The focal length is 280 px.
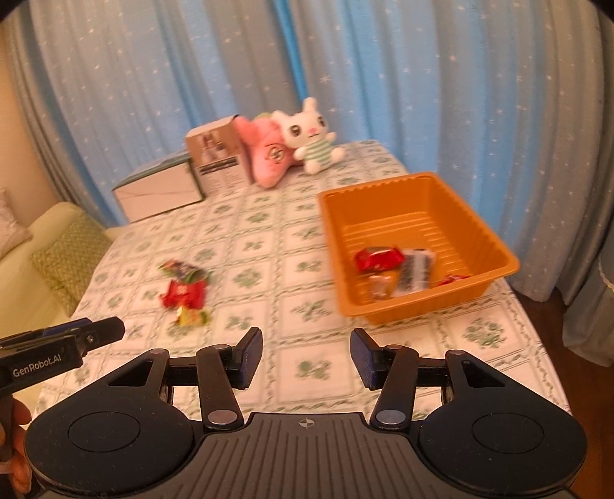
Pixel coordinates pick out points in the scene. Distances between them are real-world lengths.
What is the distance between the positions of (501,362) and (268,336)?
0.928 feet

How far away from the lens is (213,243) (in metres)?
0.552

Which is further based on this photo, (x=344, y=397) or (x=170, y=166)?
(x=170, y=166)

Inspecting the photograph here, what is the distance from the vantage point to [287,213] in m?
0.567

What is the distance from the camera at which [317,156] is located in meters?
0.662

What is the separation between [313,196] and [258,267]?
22.0 cm

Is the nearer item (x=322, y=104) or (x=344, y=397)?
(x=344, y=397)

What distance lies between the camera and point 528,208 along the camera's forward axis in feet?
2.850

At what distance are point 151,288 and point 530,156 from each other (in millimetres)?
1210

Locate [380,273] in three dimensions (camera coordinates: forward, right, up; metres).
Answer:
(0.391, 0.103, -0.011)

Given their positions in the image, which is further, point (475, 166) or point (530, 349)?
point (475, 166)

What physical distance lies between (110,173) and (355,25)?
50.51 inches

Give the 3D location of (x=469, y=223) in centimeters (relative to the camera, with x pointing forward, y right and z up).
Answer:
(34.6, 22.4, 5.8)

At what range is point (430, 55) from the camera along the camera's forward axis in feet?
2.056

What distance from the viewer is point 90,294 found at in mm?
527

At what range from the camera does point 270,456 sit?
4.6 centimetres

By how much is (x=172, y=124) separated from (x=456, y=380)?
3.828 ft

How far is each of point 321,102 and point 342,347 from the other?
2.403 ft

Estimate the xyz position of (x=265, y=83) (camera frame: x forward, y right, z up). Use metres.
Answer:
(0.730, -0.120, 0.546)

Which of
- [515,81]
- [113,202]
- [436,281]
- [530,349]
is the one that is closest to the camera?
[530,349]

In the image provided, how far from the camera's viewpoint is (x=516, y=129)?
2.299ft

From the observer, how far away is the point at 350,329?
1.107 feet

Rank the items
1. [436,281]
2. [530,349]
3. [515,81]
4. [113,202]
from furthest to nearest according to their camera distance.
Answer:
[113,202]
[515,81]
[436,281]
[530,349]
